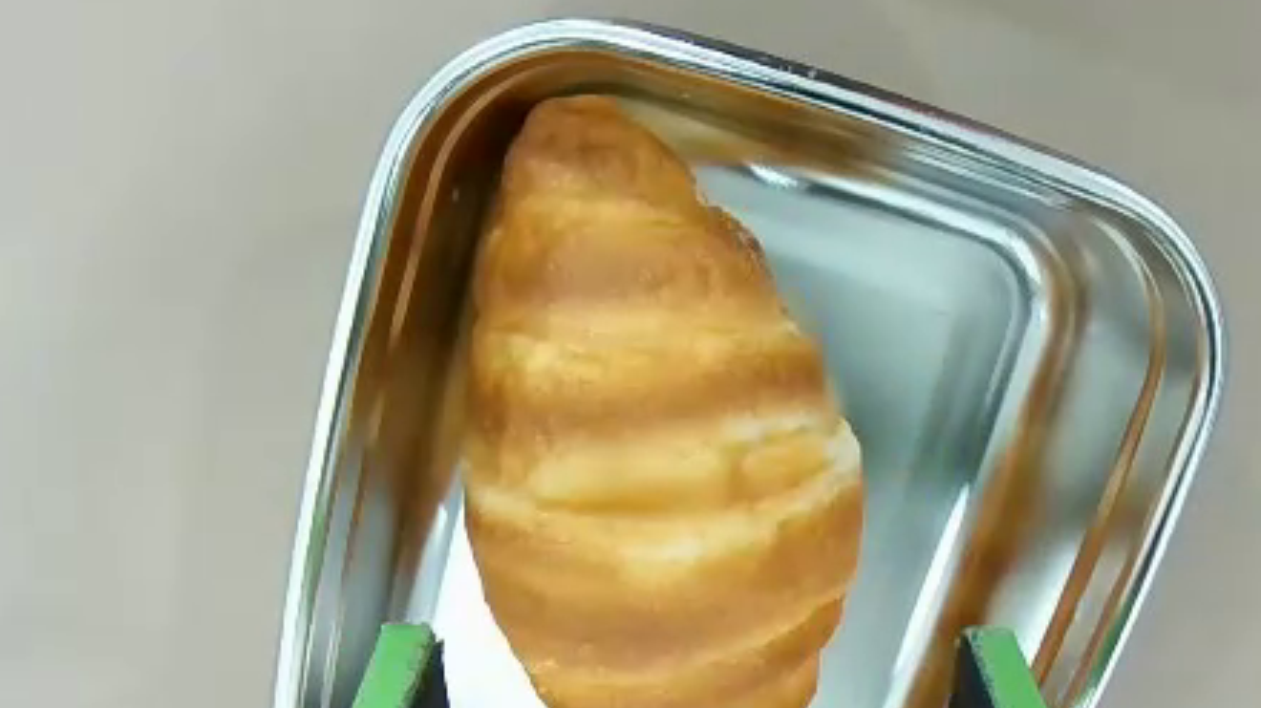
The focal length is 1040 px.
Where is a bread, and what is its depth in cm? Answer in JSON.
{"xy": [657, 566], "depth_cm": 16.1}
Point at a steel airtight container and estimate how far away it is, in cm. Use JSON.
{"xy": [964, 308], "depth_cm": 19.3}
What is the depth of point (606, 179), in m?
0.164
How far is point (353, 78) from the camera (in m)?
0.189
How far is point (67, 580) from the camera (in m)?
0.213
